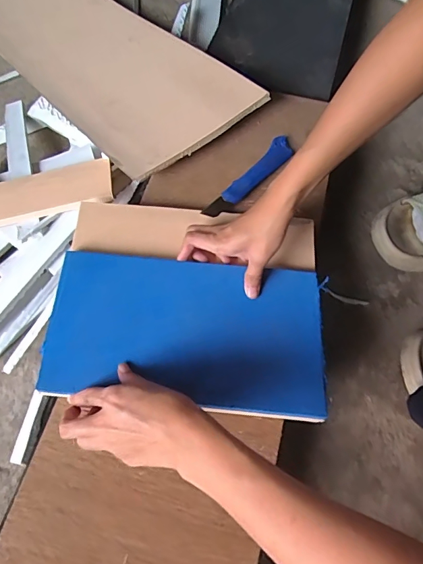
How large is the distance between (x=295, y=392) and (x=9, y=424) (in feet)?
1.058

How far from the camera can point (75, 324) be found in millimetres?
445

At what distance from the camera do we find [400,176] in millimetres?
648

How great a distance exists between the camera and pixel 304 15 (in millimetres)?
718

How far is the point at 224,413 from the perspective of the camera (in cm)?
44.4

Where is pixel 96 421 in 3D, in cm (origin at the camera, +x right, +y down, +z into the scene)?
(-9.9, 11.7, 36.8)

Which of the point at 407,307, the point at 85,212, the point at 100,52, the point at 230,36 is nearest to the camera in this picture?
the point at 85,212

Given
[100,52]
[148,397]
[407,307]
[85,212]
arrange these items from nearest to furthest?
[148,397], [85,212], [407,307], [100,52]

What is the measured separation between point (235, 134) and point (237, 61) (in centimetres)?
18.3

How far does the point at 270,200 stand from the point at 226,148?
189 millimetres

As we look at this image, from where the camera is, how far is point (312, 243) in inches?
19.89

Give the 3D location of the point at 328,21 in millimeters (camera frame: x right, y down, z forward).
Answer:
(205, -460, 713)

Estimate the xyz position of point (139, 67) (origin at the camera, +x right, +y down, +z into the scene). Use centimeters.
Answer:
(-10.8, -32.3, 59.9)

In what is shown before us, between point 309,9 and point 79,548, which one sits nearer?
point 79,548

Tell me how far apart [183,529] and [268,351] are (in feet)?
0.589

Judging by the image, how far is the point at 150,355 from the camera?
440 millimetres

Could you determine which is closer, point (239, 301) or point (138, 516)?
point (138, 516)

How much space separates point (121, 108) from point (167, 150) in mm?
118

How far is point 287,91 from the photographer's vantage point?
0.602 metres

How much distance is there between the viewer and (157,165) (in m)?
0.513

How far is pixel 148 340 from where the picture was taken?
1.469ft

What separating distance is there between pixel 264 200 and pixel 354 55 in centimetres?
49.5

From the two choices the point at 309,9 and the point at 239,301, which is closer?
the point at 239,301
